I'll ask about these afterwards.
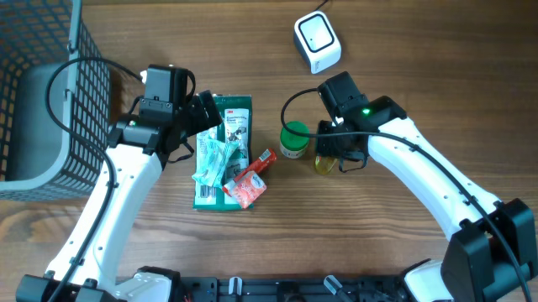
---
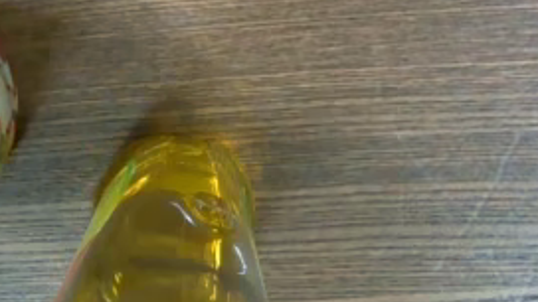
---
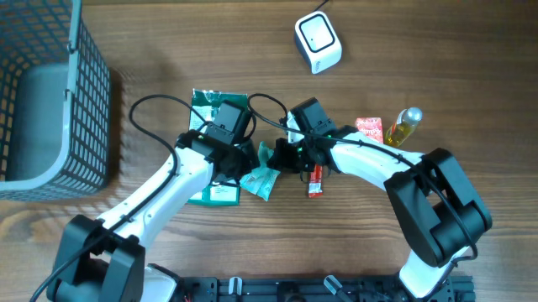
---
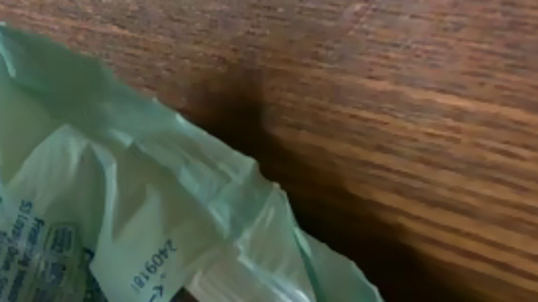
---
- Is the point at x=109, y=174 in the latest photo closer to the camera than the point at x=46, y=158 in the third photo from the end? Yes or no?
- yes
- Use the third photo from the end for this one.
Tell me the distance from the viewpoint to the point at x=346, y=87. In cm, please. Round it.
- 18 cm
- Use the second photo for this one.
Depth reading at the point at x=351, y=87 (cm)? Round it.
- 18 cm
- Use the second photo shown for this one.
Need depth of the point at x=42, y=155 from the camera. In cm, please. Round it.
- 18 cm
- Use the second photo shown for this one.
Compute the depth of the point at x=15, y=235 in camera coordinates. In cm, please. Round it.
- 19 cm
